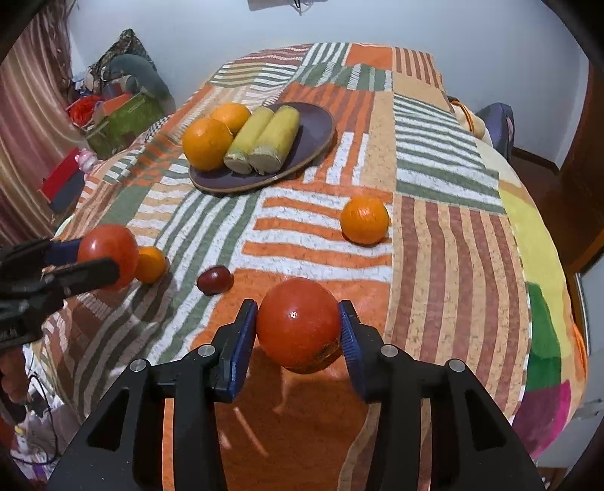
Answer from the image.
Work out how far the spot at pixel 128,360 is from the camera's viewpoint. Around 12.7 cm.
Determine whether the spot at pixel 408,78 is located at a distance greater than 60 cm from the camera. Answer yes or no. No.
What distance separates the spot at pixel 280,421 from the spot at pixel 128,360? Around 11.9 cm.
